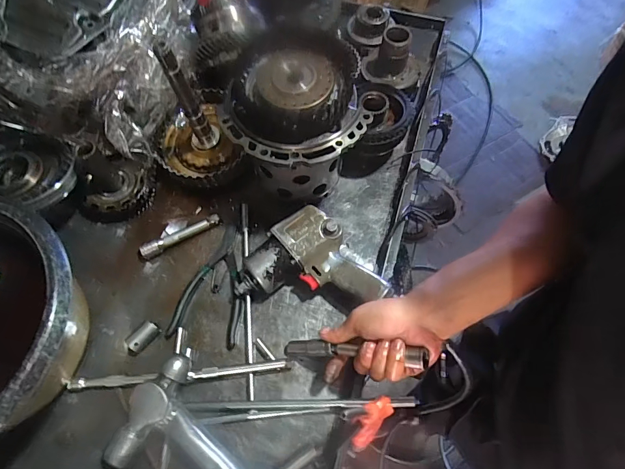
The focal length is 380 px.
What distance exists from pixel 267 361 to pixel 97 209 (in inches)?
13.88

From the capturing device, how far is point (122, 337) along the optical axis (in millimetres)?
528

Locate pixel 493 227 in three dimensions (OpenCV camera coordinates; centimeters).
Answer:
(70.0, -2.9, 146.8)

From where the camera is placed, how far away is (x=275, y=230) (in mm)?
528

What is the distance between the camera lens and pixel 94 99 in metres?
0.529

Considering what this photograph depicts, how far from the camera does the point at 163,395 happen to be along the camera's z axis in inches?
17.38

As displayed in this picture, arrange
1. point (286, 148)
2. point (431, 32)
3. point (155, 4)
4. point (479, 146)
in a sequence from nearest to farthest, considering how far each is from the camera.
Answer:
point (286, 148) → point (155, 4) → point (431, 32) → point (479, 146)

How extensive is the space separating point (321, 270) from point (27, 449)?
1.432 feet

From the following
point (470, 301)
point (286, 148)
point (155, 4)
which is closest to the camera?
point (470, 301)

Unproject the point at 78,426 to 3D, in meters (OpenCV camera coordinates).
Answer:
(-0.302, 0.248, 0.489)

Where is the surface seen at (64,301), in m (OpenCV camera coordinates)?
(-0.267, 0.072, 0.407)

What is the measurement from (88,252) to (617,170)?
642mm

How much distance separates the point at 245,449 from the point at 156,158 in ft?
1.444

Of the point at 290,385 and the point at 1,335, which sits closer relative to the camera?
the point at 290,385

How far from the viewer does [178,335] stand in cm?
52.3

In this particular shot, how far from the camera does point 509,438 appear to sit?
38.6 cm

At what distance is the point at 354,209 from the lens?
610mm

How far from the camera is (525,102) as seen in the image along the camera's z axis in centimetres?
178.5

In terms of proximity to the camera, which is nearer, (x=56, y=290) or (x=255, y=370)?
(x=56, y=290)

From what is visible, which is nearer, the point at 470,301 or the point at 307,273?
the point at 470,301

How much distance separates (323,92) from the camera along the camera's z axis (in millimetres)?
478

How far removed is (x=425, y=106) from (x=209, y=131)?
15.35 inches

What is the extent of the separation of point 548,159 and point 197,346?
5.838 feet
